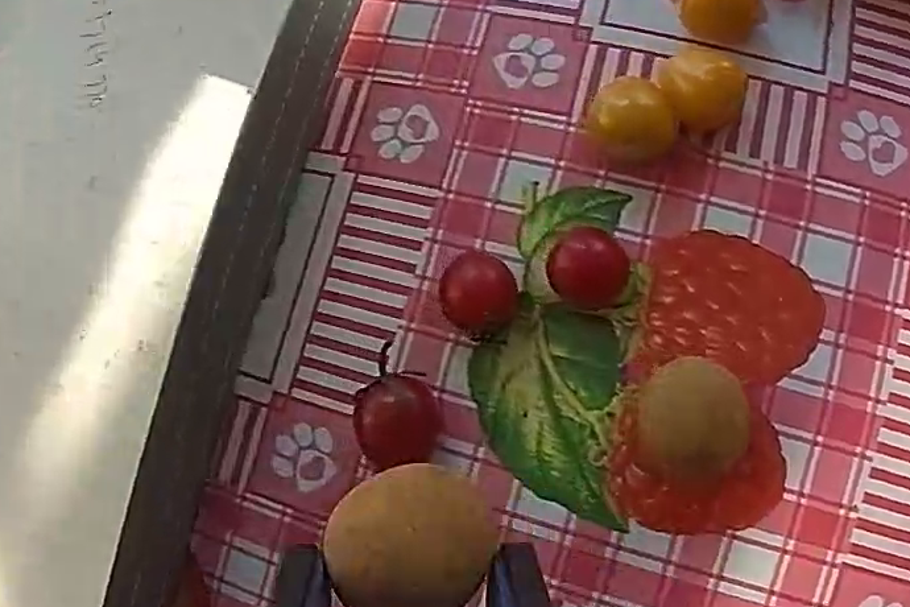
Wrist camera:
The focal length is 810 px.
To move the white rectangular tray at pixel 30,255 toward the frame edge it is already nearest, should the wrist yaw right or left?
right
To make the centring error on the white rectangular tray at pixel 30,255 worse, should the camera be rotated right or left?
right
